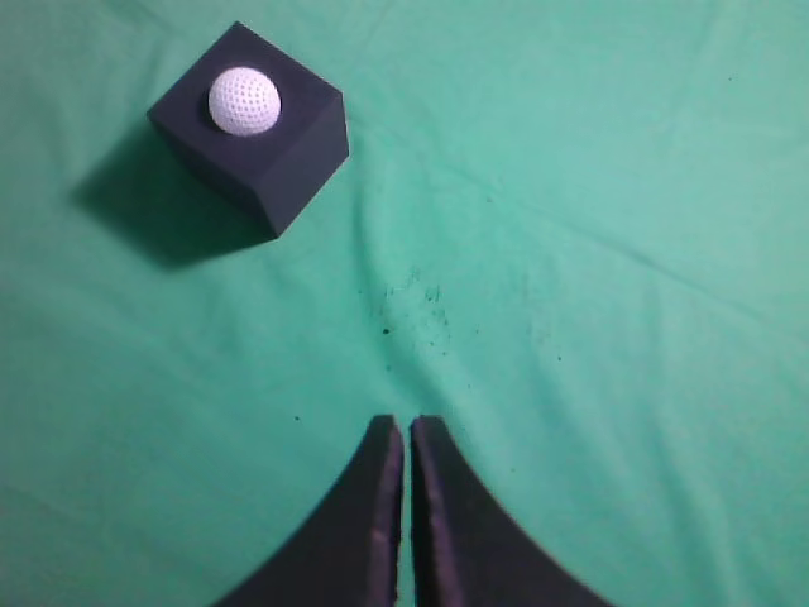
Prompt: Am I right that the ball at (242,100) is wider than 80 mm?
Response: No.

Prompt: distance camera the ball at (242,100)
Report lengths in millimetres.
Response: Approx. 345 mm.

